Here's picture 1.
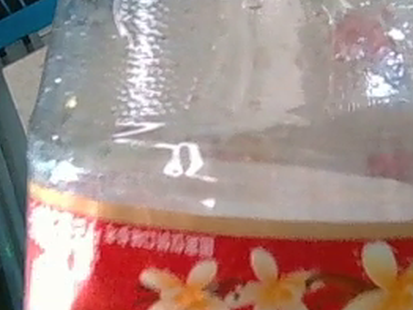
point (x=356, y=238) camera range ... 6.9 centimeters.
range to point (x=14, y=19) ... 71.0 centimeters.
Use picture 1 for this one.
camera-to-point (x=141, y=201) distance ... 7.0 centimeters.
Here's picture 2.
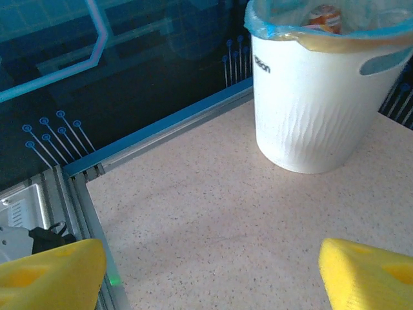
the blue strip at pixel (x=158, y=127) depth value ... 71.3 centimeters.
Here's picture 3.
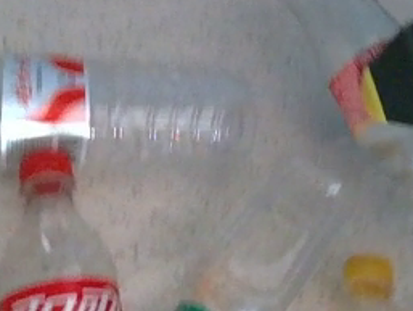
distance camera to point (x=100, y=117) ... 36.1 centimeters.
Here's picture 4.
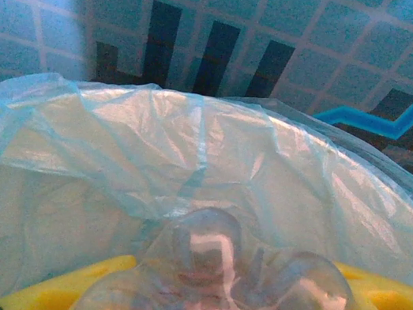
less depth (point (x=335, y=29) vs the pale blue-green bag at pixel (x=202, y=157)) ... The pale blue-green bag at pixel (x=202, y=157).
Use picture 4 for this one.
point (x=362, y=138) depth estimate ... 28.2 centimeters.
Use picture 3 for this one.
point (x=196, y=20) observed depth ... 50.3 centimeters.
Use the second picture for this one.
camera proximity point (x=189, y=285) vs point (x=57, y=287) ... Point (x=57, y=287).
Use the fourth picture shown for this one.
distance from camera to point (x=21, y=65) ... 26.2 centimeters.
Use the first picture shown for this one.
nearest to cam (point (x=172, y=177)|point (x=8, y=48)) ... Point (x=172, y=177).
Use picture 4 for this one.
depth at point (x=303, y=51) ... 22.7 centimeters.
